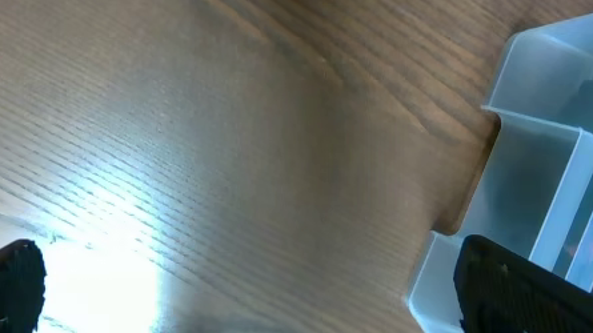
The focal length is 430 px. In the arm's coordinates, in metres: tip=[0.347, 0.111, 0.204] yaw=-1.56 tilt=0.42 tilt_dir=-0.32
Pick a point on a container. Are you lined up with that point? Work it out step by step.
Container: at (576, 95)
Where the gripper would land: (194, 137)
Gap right in the picture ~ 0.287 m
Gap up in the picture ~ 0.031 m
Picture right, in the arm's axes = (cos(yaw), sin(yaw)) = (cos(-1.56), sin(-1.56)) = (0.011, -1.000)
Picture up, in the arm's axes = (-sin(yaw), cos(yaw)) = (1.000, 0.011)
Move = gap right * picture right + gap up * picture up = 0.287 * (0.011, -1.000) + 0.031 * (1.000, 0.011) = (0.034, -0.287) m
Goal = tip + move = (0.347, 0.111) + (0.034, -0.287) = (0.381, -0.176) m
Distance to move = sqrt(0.034**2 + (-0.287)**2) = 0.289 m
Lined up (within 0.02 m)? 0.289 >= 0.02, so no
